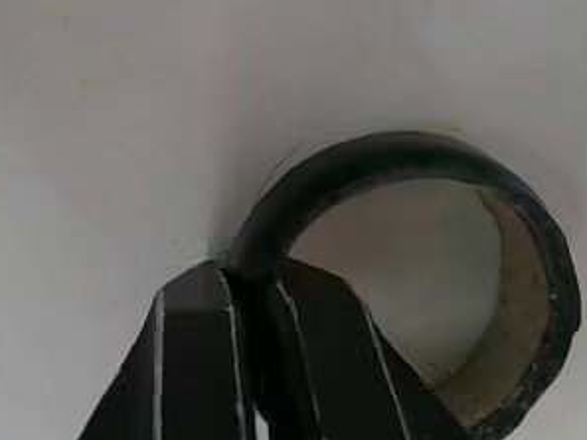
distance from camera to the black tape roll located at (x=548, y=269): 10 cm.
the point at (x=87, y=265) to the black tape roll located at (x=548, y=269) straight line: 6 cm.
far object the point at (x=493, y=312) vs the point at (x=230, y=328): The point at (x=493, y=312).
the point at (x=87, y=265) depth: 10 cm.
